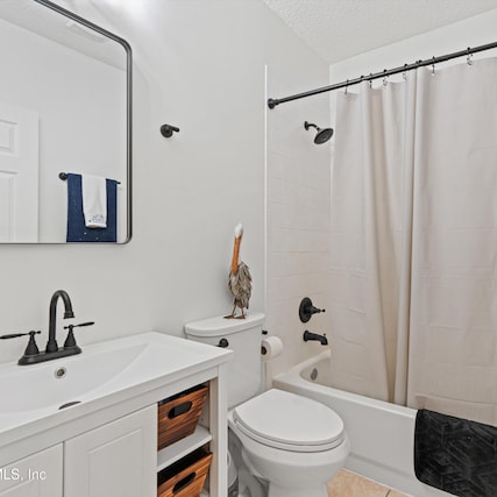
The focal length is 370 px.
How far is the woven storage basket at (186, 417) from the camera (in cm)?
104.8
